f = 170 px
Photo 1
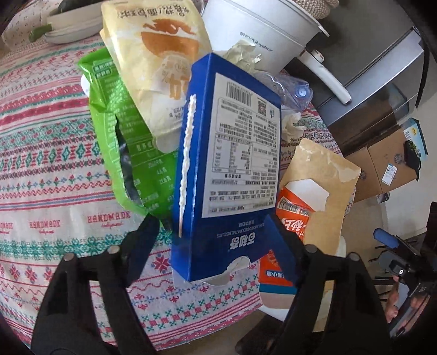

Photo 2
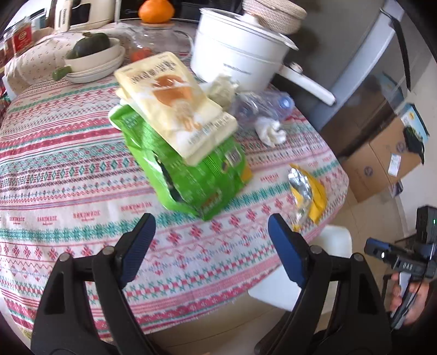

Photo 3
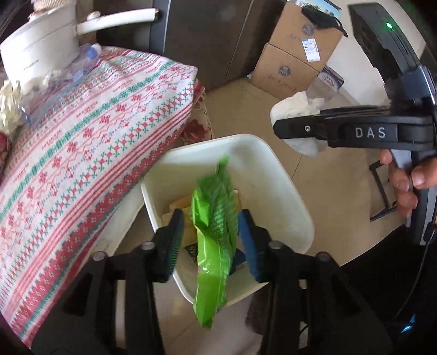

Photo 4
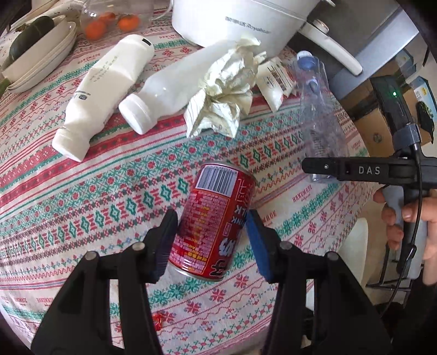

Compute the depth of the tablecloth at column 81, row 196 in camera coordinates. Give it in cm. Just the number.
12.7

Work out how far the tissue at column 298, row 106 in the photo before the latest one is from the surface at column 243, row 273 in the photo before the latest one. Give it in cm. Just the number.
25.6

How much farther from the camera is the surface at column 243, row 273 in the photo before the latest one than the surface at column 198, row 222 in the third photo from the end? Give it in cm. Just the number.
3.3

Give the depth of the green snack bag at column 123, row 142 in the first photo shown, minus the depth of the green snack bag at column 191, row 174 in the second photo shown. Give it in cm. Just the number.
-8.8

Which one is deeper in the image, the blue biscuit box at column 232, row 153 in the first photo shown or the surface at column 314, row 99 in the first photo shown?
surface at column 314, row 99 in the first photo shown

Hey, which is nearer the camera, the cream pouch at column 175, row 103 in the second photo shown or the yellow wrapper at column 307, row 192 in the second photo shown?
cream pouch

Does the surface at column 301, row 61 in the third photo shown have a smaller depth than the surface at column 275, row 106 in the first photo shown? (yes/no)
no

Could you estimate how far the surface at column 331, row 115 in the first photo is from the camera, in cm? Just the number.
39.7

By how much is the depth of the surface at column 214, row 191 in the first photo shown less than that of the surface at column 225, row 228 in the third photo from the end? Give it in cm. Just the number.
11.3

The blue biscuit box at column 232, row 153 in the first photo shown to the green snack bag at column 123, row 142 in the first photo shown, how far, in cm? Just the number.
7.1

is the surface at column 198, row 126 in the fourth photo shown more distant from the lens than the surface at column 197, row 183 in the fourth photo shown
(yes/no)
yes

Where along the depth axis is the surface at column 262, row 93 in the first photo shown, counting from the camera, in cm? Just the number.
12.8

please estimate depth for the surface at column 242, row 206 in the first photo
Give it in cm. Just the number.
11.5

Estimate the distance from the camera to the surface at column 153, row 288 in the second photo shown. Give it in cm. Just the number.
15.0

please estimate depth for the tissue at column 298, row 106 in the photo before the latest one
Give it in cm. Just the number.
13.7

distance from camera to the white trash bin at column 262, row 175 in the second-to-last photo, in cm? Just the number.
31.2

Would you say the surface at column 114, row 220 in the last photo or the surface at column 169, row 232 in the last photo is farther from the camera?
surface at column 114, row 220 in the last photo

